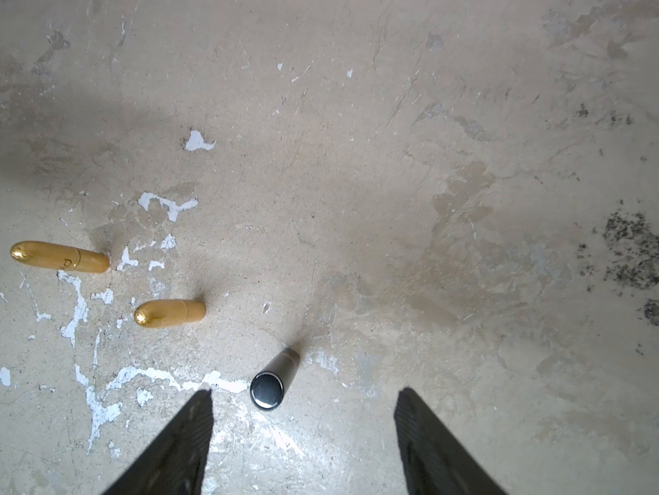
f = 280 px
From where the camera is, is pixel <278, 179> the more distant one compared to the black lipstick @ <273, 379>? -> Yes
distance camera pixel <251, 50>
Tell me briefly. -> 28.5cm.
depth of pixel <501, 146>
Tell me briefly. -> Around 26.2cm.
Range to pixel <445, 354>? Tell me briefly. -> Somewhere near 23.2cm.
Tell me how far into the scene pixel <483, 200> sits, measured from the camera. Tell me briefly. -> 25.3cm, roughly.
Between the black lipstick @ <273, 379> and pixel <501, 146>, what's the distance? Answer in a sentence. -> I'd say 26.1cm.
